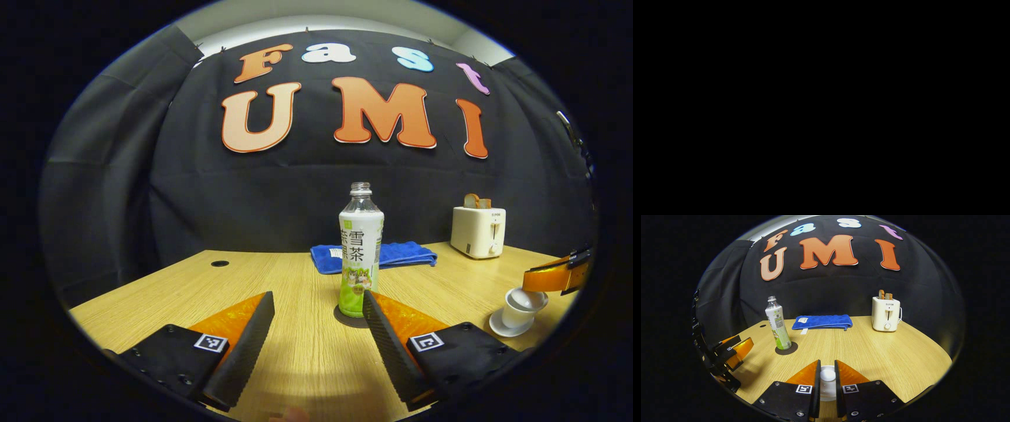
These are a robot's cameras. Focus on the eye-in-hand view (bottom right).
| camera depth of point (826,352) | 12 in |
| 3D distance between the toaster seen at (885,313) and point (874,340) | 6 in |
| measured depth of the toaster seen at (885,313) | 14 in |
